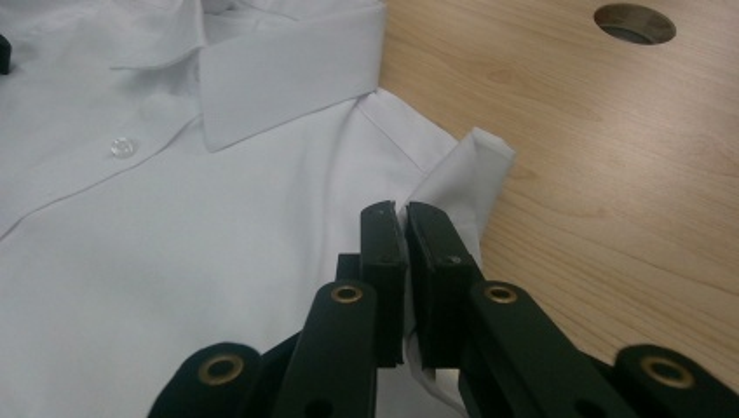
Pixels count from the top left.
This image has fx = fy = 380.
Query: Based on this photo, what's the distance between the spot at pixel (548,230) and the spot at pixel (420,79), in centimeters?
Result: A string stretched from the spot at pixel (548,230) to the spot at pixel (420,79) would measure 11 centimeters.
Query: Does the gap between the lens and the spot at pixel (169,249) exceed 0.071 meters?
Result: Yes
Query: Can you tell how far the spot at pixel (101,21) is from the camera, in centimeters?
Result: The spot at pixel (101,21) appears at a camera distance of 24 centimeters.
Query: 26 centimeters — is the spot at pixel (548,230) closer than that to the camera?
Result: Yes
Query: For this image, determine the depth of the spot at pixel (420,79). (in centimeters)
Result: Looking through the camera, the spot at pixel (420,79) is about 22 centimeters away.
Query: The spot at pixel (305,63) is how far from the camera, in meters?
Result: The spot at pixel (305,63) appears at a camera distance of 0.18 meters.
